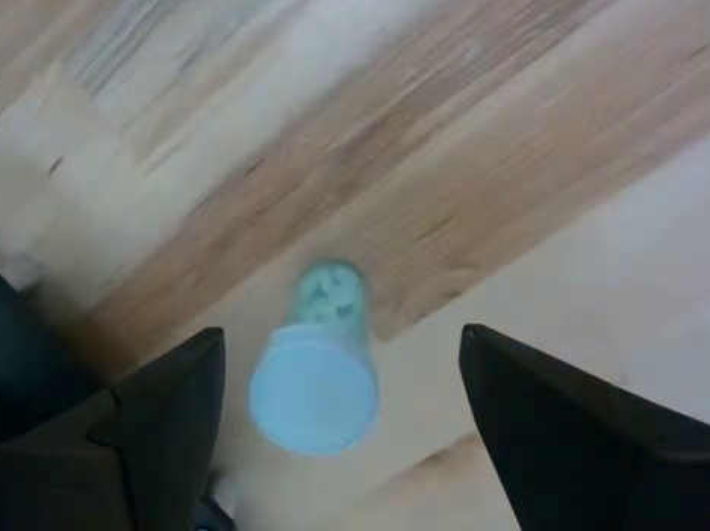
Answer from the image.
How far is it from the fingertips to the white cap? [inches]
0.8 inches.
